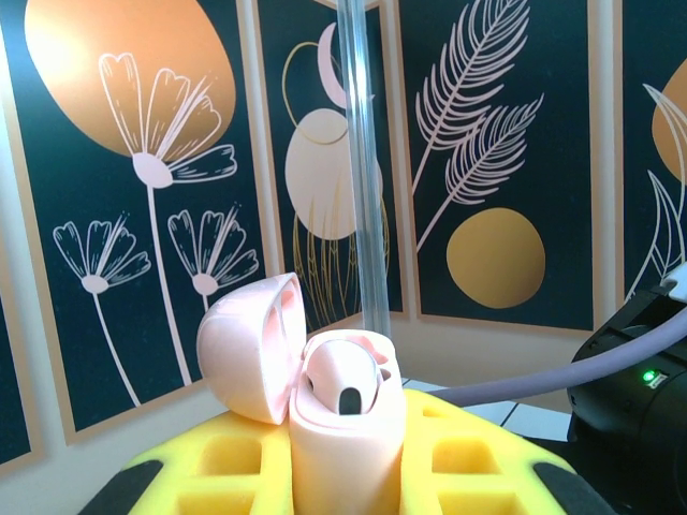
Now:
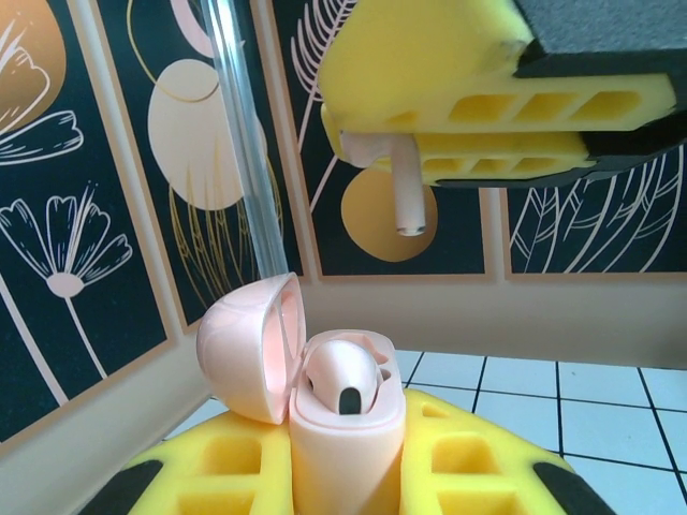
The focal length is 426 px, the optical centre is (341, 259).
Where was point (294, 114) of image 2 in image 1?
[412, 160]
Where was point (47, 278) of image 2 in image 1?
[193, 276]
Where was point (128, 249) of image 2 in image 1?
[255, 263]
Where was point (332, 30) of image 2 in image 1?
[455, 87]
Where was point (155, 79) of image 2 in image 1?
[296, 124]
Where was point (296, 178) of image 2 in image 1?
[407, 218]
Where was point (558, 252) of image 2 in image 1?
hidden
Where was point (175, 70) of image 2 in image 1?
[313, 117]
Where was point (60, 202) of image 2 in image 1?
[212, 216]
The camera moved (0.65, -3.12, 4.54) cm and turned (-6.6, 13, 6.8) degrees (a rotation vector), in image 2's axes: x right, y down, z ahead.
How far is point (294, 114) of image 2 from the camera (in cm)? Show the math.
Same point in image 1: (412, 160)
Lens distortion: small
Corrected for the turn = (412, 160) rotated by (6.6, -13, -6.8) degrees = (300, 105)
Disparity in y = 105 - 114 = -9 px, too small to triangulate
Depth by eye ≈ 75.7 cm
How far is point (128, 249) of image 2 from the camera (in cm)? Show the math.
Same point in image 1: (255, 263)
Lens distortion: small
Corrected for the turn = (255, 263) rotated by (6.6, -13, -6.8) degrees = (145, 229)
Disparity in y = 229 - 249 = -20 px
Pixels from centre = 229 - 259 = -30 px
Depth = (focal length × move down - pixels from centre × move ahead) / disparity = (426 × (-3.12) - (-30) × 4.54) / (-20) = (-1329.12 - (-136.2)) / (-20) = -1192.92 / (-20) = 59.6 cm
